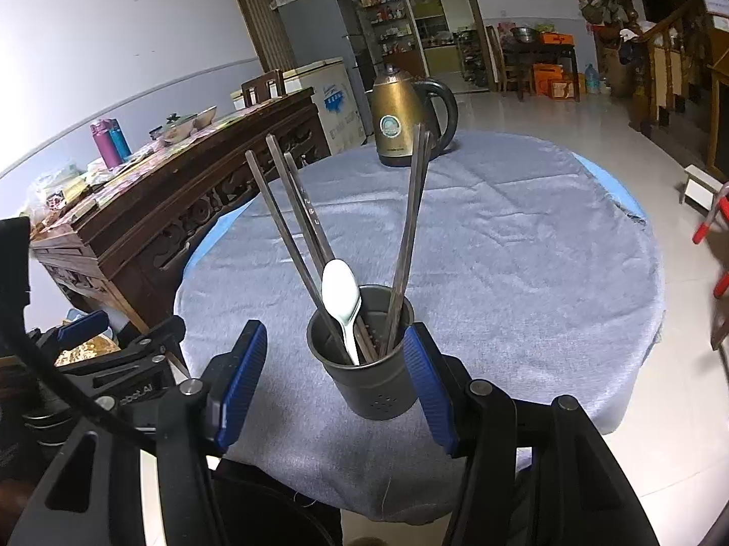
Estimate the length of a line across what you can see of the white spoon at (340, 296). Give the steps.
True span ≈ 7.9 cm
Edges: (336, 258), (348, 356)
Span in the image = sqrt((348 - 336)^2 + (356 - 258)^2) = 99 px
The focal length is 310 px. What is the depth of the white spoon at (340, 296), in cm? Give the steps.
Distance = focal length * true span / span in the image = 310 * 7.9 / 99 = 24.7 cm
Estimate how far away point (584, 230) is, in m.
0.34
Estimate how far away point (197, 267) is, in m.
0.55
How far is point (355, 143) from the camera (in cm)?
261.6
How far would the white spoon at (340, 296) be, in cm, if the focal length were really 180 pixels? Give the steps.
Distance = focal length * true span / span in the image = 180 * 7.9 / 99 = 14.4 cm
